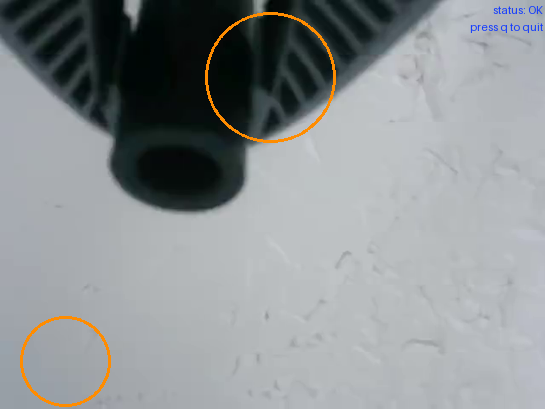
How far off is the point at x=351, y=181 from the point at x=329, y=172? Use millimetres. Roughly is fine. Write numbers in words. Sixteen millimetres.
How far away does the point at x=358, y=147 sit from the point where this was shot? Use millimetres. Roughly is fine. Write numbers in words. Two hundred fifty millimetres.
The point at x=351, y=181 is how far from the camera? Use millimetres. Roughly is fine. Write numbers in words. Two hundred forty-nine millimetres.
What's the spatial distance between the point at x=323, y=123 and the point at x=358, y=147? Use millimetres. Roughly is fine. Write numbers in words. Twenty-eight millimetres.
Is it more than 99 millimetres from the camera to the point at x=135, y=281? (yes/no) Yes.
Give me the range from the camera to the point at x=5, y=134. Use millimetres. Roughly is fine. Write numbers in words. Two hundred forty-seven millimetres.
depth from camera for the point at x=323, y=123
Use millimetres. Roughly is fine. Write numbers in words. Two hundred fifty-one millimetres.
